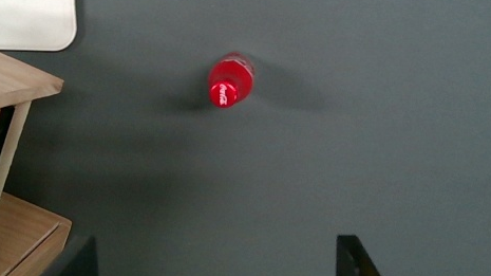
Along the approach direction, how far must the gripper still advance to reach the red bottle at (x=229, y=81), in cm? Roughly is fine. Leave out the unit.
26

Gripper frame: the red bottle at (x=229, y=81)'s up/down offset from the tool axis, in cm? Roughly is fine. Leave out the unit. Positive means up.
+4

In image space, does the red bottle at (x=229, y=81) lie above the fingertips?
yes

